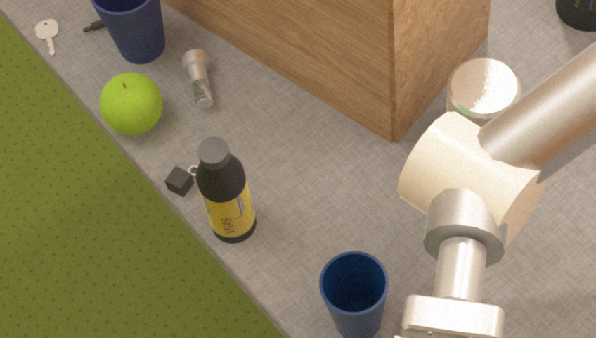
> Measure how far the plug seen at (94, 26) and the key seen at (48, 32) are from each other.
0.2 feet
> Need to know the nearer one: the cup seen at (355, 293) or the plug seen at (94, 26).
the cup
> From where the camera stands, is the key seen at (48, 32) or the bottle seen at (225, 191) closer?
the bottle
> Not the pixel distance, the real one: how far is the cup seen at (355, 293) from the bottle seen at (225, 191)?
0.6 feet
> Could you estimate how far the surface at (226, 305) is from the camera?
7.5 feet
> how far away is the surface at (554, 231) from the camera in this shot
4.1 feet
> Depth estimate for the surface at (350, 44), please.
4.0 feet
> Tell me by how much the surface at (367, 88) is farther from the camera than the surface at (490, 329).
0.9 feet
